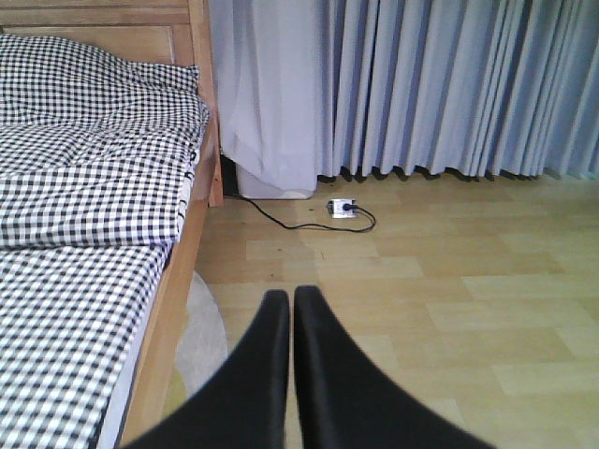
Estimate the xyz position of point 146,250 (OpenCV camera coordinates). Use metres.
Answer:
(-0.281, 0.089, 0.916)

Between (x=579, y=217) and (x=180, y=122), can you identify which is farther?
(x=579, y=217)

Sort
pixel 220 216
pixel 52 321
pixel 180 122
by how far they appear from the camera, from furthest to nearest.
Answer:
pixel 220 216 > pixel 180 122 > pixel 52 321

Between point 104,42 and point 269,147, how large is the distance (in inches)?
28.02

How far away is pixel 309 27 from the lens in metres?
1.77

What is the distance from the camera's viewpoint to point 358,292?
1554 millimetres

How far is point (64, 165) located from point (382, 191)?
1481 millimetres

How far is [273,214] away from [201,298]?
1.932 ft

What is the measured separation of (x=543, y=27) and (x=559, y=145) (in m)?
0.57

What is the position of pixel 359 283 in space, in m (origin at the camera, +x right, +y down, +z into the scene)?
(0.241, 0.269, 1.589)

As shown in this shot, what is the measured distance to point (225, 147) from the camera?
189.3cm

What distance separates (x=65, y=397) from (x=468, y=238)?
5.199ft

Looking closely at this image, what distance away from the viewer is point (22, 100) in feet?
4.59

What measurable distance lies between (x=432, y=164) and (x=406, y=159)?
13.1cm

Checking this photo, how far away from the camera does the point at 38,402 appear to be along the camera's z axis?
610mm

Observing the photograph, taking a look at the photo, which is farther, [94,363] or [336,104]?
[336,104]

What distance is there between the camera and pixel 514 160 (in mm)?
2212

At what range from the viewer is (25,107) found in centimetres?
139.0

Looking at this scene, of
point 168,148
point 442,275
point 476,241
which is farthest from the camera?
point 476,241

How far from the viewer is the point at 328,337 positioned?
0.09 m

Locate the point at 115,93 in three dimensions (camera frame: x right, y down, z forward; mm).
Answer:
(-569, -368, 1528)

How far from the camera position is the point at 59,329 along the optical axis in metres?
0.72
